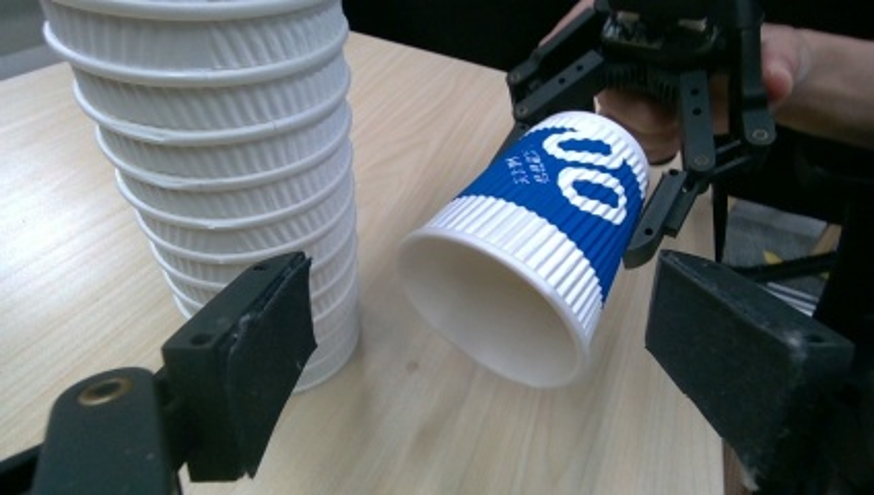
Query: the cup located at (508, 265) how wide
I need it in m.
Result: Around 0.061 metres, I'd say.
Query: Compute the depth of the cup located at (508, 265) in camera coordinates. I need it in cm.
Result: Approximately 12.4 centimetres.
